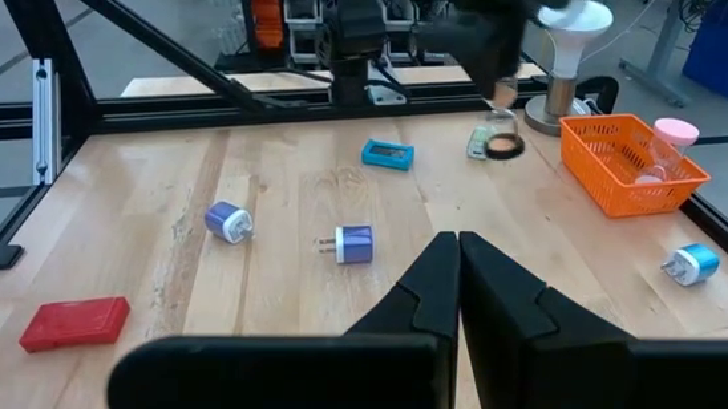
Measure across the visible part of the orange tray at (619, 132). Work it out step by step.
Physical span: about 17.2 cm
Edge pixels: (563, 118), (677, 209)
Span in the image = sqrt((677 - 563)^2 + (209 - 118)^2) = 146 px
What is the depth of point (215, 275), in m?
0.399
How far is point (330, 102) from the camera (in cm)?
64.9
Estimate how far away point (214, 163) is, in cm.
54.2
